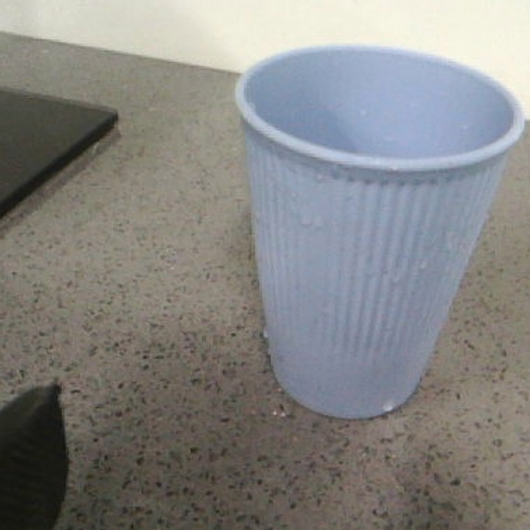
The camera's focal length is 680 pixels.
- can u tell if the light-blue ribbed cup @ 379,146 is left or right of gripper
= right
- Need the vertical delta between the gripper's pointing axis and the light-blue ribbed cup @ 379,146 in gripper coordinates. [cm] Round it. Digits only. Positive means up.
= 2
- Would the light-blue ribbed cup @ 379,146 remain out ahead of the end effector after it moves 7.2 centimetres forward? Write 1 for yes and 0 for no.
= 1
